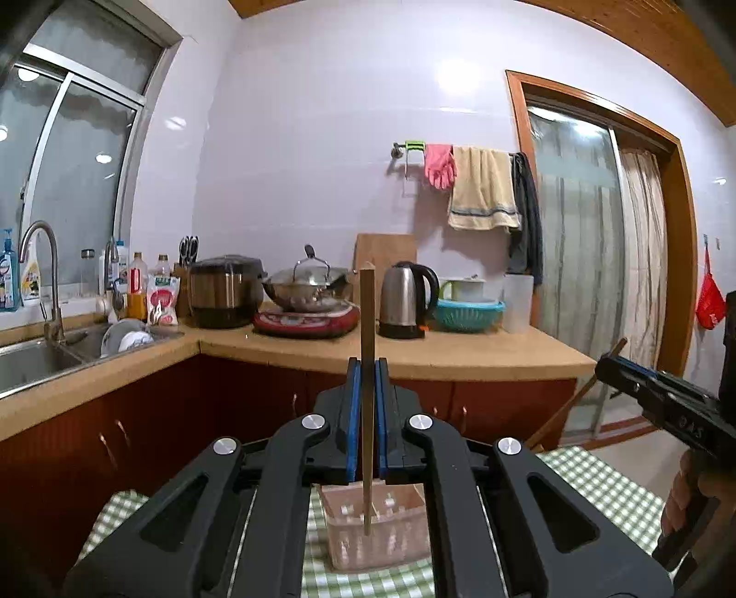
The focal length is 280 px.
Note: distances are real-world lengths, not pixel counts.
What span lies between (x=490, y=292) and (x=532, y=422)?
63.4cm

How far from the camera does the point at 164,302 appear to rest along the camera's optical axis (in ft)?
2.787

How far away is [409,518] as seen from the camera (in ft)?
0.793

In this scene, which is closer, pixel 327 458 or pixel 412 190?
pixel 327 458

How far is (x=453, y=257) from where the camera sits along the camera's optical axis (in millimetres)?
1147

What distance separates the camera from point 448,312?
909 millimetres

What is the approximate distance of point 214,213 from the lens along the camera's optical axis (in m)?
1.291

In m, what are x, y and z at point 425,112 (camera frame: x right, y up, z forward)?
(0.265, 0.860, 1.098)

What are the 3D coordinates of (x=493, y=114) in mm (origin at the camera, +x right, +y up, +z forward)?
(592, 866, 1048)

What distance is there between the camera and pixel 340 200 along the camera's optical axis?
119.4cm

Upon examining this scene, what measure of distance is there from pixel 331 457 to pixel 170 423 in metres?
0.787

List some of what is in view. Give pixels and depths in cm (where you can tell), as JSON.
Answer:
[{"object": "sink", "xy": [28, 364]}, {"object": "counter", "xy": [483, 354], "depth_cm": 68.5}, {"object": "rice cooker", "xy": [226, 295], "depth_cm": 84.5}, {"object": "wok", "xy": [306, 285], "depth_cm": 83.2}, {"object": "pink basket", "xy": [396, 538], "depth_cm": 24.6}, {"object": "teal colander", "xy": [469, 313], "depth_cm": 88.0}]

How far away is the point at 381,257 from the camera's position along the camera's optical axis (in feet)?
3.799

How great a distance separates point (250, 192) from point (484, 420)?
1360 mm

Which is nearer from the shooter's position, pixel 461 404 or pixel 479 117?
pixel 461 404

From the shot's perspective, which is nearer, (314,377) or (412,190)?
(314,377)

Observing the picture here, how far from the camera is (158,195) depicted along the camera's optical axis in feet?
3.399

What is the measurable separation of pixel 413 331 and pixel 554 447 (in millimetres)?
571
